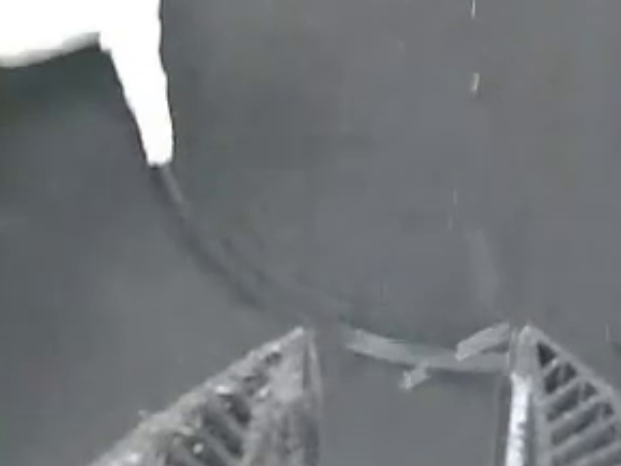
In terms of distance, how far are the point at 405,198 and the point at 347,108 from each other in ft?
0.11

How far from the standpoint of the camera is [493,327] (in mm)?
299

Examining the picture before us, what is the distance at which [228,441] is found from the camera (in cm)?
11.0

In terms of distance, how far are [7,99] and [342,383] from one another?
5.04 inches

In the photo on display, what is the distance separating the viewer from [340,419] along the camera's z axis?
29.7cm

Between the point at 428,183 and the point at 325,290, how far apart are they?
46 mm

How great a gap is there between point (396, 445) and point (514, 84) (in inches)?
4.62

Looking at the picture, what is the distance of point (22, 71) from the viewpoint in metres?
0.29

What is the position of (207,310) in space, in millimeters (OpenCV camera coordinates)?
(-31, 23, 294)

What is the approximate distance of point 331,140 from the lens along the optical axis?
0.29 meters

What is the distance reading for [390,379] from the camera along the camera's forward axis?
298 millimetres

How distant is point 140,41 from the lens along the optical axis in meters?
0.28

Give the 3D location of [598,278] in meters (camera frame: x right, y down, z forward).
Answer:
(0.091, 0.014, 0.301)

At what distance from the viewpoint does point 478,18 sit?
0.973 feet
